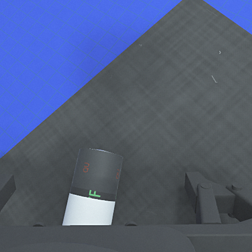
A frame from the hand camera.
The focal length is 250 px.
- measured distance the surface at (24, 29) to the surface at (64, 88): 7 centimetres
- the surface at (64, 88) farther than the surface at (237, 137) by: 3 centimetres
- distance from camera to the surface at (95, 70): 18 centimetres
